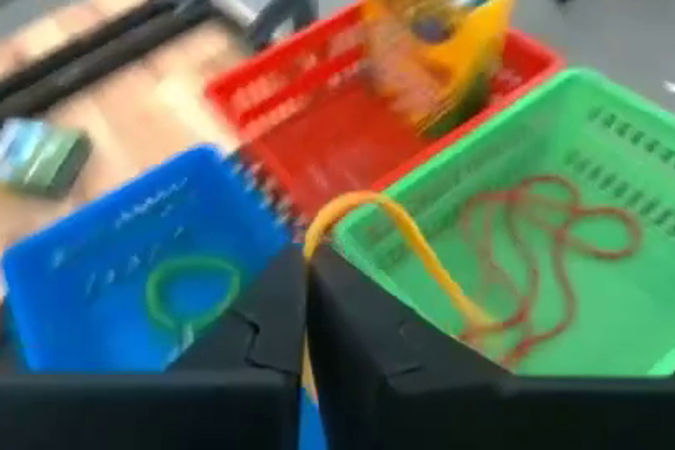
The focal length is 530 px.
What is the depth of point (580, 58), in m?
1.667
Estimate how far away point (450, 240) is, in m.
0.264
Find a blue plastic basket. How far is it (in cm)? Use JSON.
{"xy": [188, 212], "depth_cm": 27.6}
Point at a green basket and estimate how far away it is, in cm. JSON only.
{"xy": [585, 132], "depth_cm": 26.0}
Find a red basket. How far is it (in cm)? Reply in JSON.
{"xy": [334, 145], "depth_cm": 32.1}
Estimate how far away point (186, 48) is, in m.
0.626
